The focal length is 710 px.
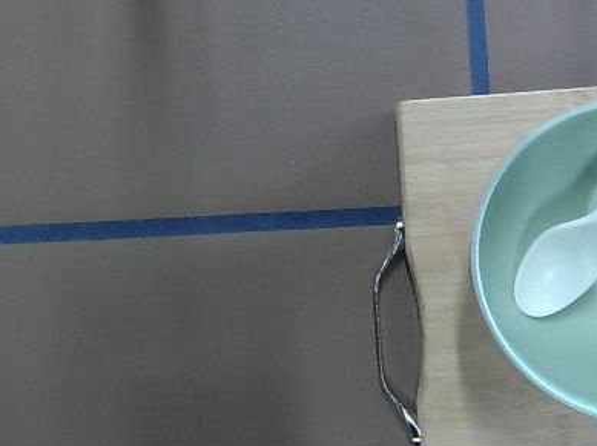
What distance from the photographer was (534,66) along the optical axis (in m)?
0.38

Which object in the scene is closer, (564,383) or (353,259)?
(564,383)

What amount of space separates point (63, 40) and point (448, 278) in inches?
9.92

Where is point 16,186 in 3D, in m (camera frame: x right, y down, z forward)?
(-0.156, -0.021, 0.401)

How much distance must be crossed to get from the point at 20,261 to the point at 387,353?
206 millimetres

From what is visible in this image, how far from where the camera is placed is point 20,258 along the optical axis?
1.305 feet

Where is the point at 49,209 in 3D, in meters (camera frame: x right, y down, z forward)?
(-0.137, -0.008, 0.399)

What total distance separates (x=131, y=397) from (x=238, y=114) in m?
0.16

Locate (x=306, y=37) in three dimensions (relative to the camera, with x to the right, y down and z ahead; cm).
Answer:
(0.4, -10.4, 39.5)

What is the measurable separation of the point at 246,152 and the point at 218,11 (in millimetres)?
83

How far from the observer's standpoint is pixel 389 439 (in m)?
0.38

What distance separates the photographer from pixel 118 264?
1.291 ft

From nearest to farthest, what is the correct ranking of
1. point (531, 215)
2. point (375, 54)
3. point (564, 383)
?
point (564, 383)
point (531, 215)
point (375, 54)

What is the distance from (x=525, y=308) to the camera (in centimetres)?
33.3

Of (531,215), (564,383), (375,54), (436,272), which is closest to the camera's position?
(564,383)

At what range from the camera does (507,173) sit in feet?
0.99

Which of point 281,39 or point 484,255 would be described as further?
point 281,39

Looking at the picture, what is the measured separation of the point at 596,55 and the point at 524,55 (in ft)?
0.13

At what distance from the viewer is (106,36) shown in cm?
40.4

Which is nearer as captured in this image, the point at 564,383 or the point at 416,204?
the point at 564,383

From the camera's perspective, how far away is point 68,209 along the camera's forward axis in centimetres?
39.8

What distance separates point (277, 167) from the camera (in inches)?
15.39

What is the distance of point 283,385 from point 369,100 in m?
0.16
